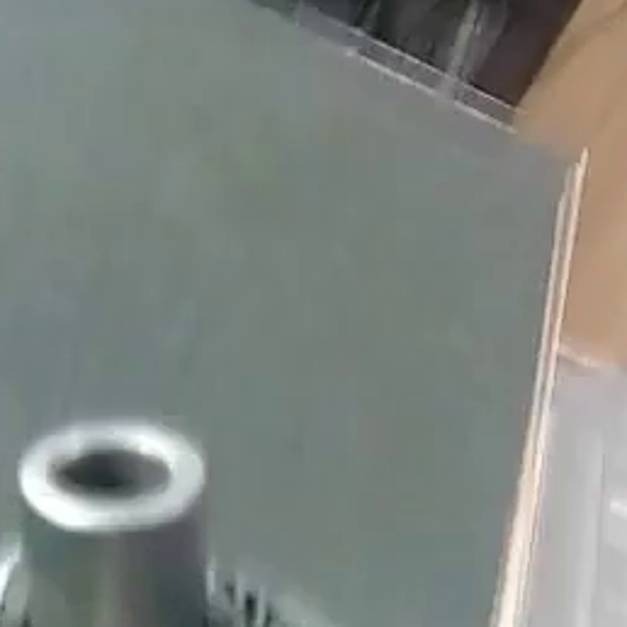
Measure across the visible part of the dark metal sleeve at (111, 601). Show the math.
Real span ≈ 1.9 cm
Opposite edges: (27, 600), (207, 604)
Span in the image = √((207 - 27)² + (604 - 600)²) = 180 px
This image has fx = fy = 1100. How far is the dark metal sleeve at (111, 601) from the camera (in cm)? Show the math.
Depth = focal length · real span / span in the image = 1100 · 1.9 / 180 = 11.6 cm
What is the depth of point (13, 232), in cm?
29.1
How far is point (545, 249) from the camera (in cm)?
36.2
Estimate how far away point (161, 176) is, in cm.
32.7
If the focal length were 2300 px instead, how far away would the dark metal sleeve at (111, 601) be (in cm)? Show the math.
Depth = focal length · real span / span in the image = 2300 · 1.9 / 180 = 24.3 cm
